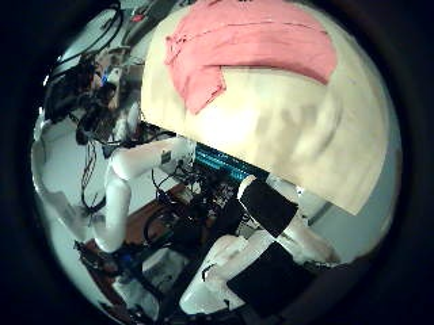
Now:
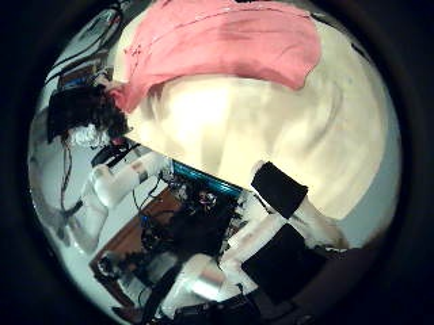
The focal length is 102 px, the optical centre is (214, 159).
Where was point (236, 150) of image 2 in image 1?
[269, 132]
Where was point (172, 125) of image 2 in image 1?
[208, 108]
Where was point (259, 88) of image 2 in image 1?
[290, 82]
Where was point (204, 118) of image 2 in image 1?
[242, 102]
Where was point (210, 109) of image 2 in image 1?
[249, 94]
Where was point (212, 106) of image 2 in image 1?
[250, 92]
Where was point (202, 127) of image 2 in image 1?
[239, 111]
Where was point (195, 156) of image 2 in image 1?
[227, 138]
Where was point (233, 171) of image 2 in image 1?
[264, 153]
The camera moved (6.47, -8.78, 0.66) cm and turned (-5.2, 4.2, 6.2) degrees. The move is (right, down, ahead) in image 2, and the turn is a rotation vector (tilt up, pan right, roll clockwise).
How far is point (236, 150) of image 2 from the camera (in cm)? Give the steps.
In image 1: (269, 132)
Lens distortion: too large to triangulate
Estimated depth: about 24.3 cm
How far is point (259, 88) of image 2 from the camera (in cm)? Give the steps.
In image 1: (290, 82)
Lens distortion: too large to triangulate
Estimated depth: about 16.0 cm
